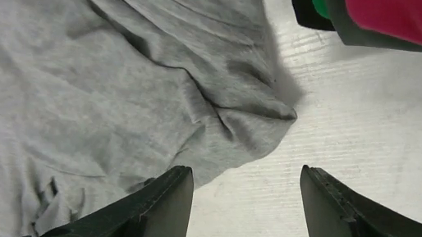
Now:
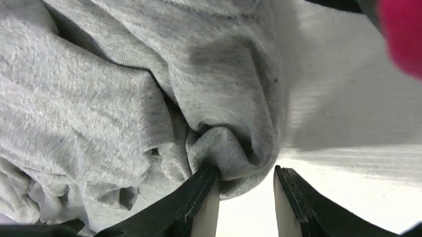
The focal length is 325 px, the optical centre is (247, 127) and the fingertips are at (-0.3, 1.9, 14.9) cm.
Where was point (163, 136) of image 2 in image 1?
[203, 112]
